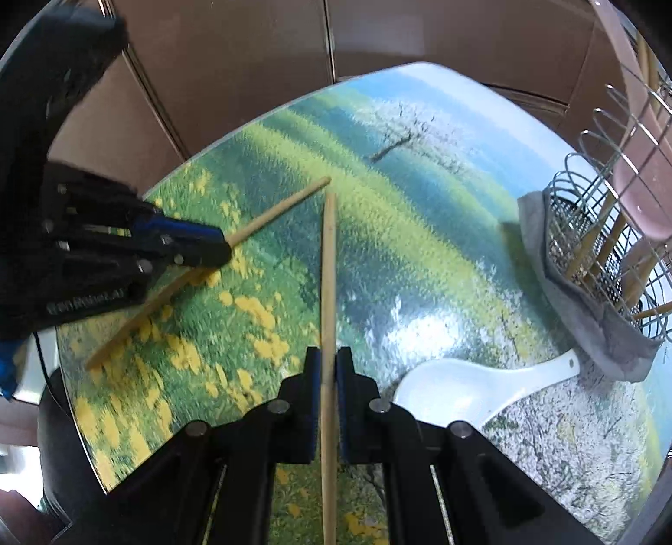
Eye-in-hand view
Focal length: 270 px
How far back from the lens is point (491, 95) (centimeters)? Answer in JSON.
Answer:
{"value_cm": 24.2}
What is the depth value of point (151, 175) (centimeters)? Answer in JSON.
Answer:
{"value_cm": 37.5}
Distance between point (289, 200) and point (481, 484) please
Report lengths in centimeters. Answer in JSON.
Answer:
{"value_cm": 18.1}
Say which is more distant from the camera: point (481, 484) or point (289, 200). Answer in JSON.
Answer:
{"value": "point (289, 200)"}
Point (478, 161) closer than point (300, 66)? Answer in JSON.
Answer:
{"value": true}
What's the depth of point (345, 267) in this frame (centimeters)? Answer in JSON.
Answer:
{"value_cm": 15.3}
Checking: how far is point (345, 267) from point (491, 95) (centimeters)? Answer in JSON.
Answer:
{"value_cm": 31.4}
